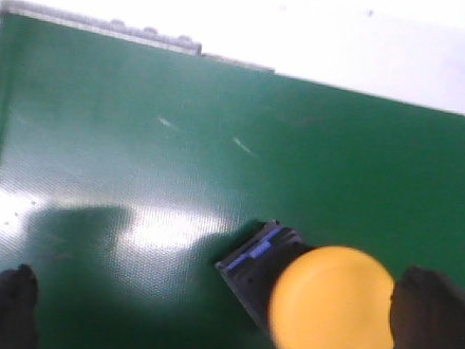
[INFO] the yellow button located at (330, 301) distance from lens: 6.3 inches.
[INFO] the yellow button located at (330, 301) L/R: Right.
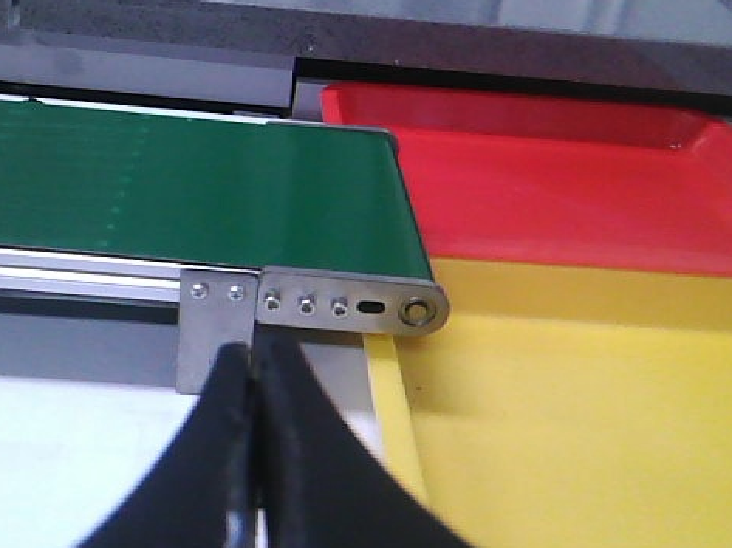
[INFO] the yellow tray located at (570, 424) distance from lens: 13.6 inches.
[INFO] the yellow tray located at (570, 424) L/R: Right.
